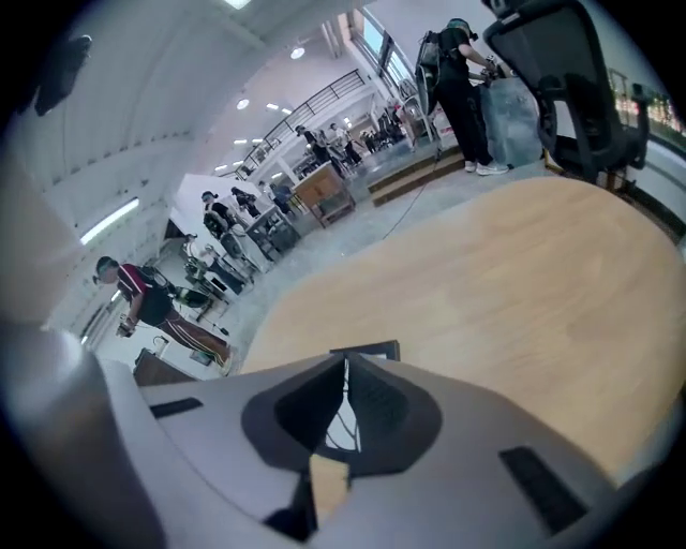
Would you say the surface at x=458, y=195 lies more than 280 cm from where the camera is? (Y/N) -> N
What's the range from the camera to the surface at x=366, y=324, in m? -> That's 0.280 m.
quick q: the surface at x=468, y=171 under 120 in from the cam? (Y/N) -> Y
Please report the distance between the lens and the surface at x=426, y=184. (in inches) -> I'd estimate 64.0 in.
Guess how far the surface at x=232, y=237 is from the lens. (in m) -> Roughly 2.156 m from the viewpoint.
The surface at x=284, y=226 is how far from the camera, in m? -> It's about 2.862 m away.
